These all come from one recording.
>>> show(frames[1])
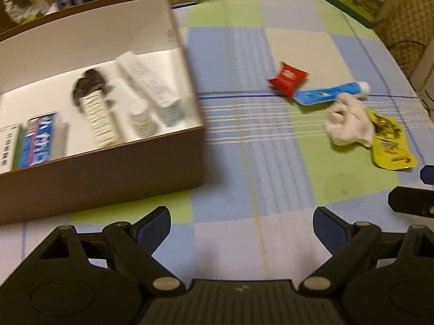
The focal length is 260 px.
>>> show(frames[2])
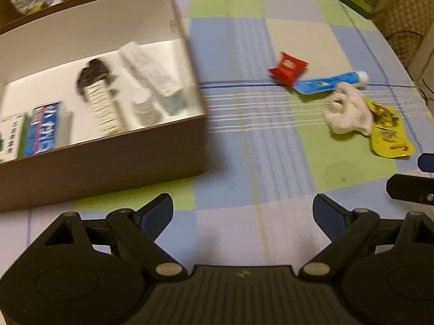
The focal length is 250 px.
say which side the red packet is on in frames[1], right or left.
right
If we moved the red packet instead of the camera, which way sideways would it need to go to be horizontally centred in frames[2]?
left
